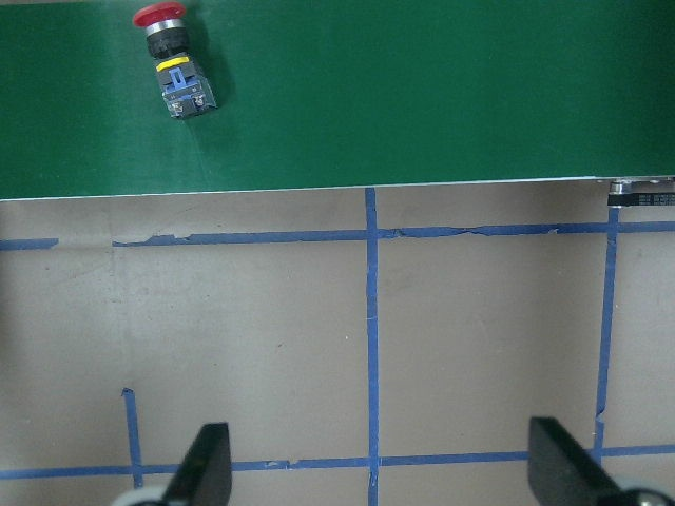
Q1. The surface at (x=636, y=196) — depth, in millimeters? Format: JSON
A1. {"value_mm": 426}

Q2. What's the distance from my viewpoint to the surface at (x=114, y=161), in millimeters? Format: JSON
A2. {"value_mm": 388}

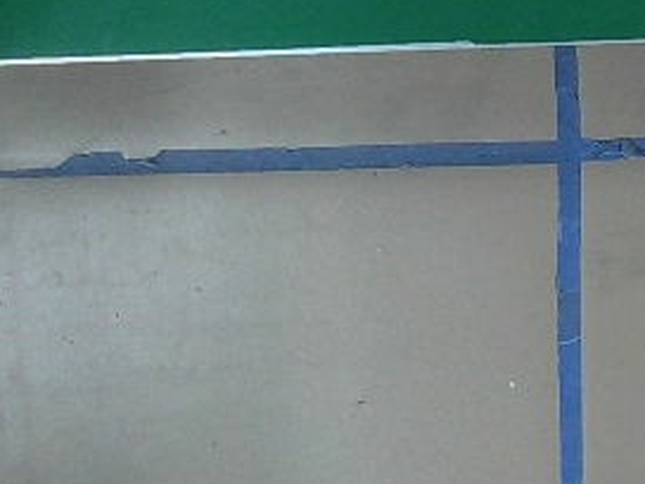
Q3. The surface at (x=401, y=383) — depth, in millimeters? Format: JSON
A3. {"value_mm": 492}

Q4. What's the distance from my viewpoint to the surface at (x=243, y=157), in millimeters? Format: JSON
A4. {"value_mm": 480}

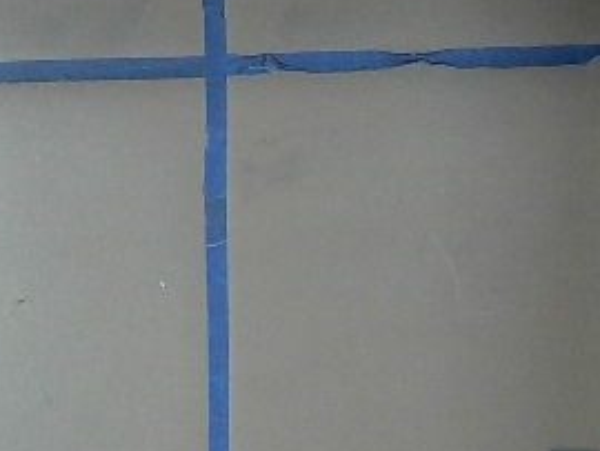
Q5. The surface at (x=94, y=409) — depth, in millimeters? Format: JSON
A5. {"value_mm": 504}

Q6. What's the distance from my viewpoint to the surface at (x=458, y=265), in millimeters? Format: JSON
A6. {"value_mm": 514}

